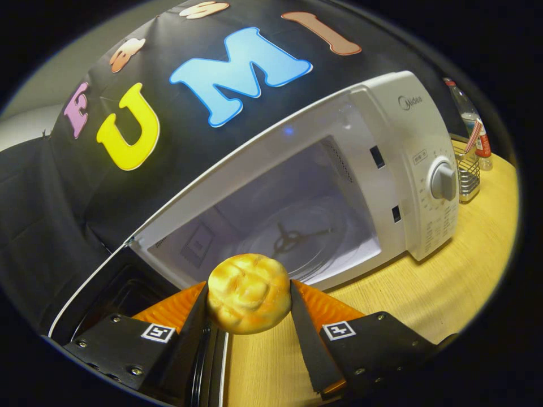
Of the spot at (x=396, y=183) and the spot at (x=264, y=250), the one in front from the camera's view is the spot at (x=396, y=183).
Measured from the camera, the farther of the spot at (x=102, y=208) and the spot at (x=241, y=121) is the spot at (x=102, y=208).
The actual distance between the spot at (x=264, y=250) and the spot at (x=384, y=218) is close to 22 cm.
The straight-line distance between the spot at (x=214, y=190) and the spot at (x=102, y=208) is 77 cm.
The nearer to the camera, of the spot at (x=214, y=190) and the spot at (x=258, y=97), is the spot at (x=214, y=190).
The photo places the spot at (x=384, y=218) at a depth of 17 cm.
